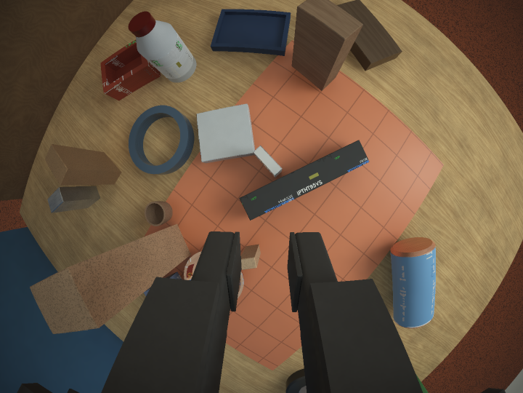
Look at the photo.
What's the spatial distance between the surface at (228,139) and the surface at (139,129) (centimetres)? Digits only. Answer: 14.0
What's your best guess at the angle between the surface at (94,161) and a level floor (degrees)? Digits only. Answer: 90
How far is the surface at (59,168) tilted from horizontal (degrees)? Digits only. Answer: 0
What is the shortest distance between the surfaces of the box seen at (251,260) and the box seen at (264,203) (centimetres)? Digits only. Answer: 3.9
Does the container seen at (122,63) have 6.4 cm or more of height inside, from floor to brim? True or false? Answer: false
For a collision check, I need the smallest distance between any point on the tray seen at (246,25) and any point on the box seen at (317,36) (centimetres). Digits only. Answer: 1.9
